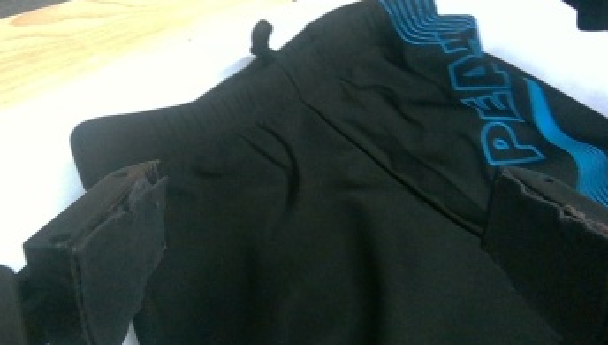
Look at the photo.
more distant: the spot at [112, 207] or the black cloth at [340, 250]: black cloth at [340, 250]
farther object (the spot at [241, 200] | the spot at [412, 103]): spot at [412, 103]
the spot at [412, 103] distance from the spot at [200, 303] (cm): 19.1
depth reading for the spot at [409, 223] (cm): 21.6
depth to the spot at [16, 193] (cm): 17.9
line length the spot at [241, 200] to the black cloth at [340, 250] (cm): 5.7
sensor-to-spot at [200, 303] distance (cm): 16.9
